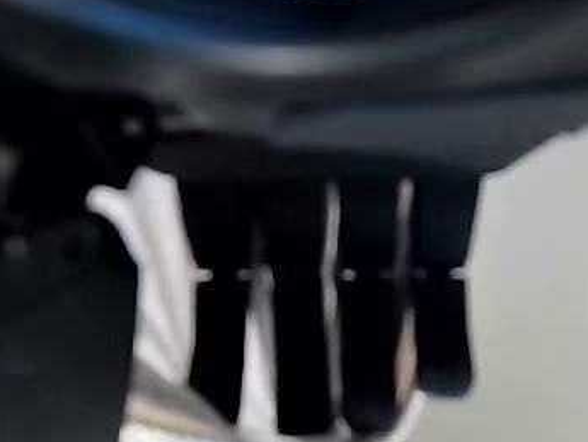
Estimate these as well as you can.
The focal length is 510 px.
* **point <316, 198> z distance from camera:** 11.4 centimeters
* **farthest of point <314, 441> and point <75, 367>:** point <314, 441>
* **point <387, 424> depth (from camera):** 11.5 centimeters
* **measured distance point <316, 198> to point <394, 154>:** 3.6 centimeters
